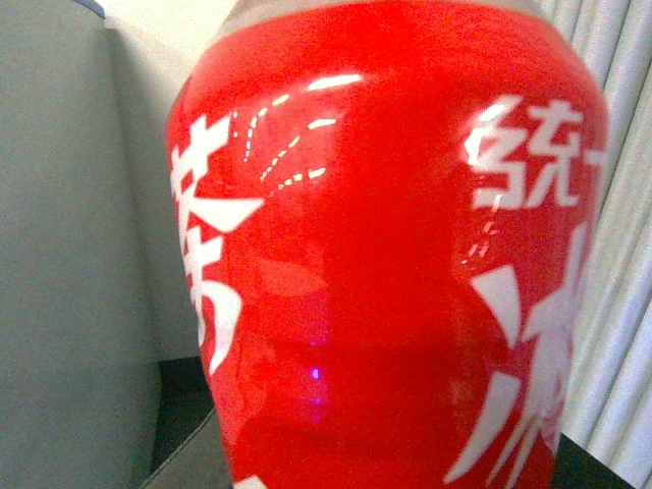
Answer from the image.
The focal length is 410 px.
What depth would a depth sensor at the camera report for the point at 199,447? -> 7.3 cm
Find out if the point at 414,99 is farther than 4 cm from the camera
Write 1 for yes and 0 for no. -> 1
Could you tell me how far apart the point at 414,99 and the point at 199,447 really are? -> 7.2 cm
